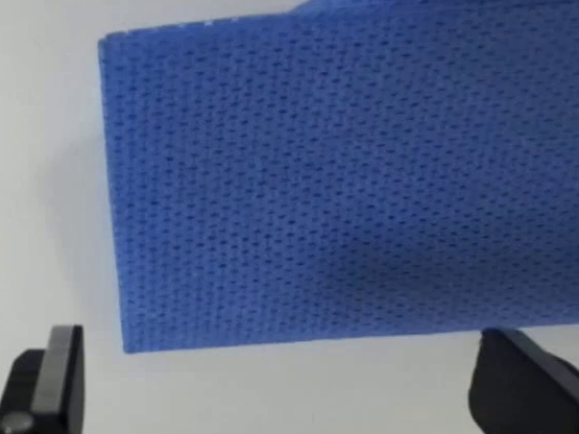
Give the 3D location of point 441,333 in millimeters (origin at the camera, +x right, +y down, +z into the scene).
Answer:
(50, 39, 268)

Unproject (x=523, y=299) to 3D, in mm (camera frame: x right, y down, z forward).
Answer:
(74, 28, 266)

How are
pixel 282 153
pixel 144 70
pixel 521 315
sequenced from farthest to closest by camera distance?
1. pixel 521 315
2. pixel 282 153
3. pixel 144 70

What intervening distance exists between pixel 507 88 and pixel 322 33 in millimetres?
59

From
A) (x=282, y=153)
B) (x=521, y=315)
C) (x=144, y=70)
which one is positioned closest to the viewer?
(x=144, y=70)

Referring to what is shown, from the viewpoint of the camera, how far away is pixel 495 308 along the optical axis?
0.266m

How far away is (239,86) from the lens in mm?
211

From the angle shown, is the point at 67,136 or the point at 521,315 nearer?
the point at 67,136

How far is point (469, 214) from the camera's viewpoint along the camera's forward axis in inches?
9.85

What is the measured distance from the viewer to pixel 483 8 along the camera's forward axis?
224mm

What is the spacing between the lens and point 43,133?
0.222 meters

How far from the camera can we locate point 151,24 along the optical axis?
0.219m

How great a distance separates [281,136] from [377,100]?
0.094ft

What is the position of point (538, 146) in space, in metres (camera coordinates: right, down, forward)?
(0.072, -0.020, 0.247)

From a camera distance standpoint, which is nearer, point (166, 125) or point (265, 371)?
point (166, 125)

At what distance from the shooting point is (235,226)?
0.755 feet

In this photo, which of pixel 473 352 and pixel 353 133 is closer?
pixel 353 133

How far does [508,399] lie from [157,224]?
0.352 feet

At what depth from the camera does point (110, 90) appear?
0.642 ft

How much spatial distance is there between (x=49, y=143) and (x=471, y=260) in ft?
0.450

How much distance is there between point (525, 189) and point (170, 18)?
120 mm

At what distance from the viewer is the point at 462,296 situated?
0.262 meters

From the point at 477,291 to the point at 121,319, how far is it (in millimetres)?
116
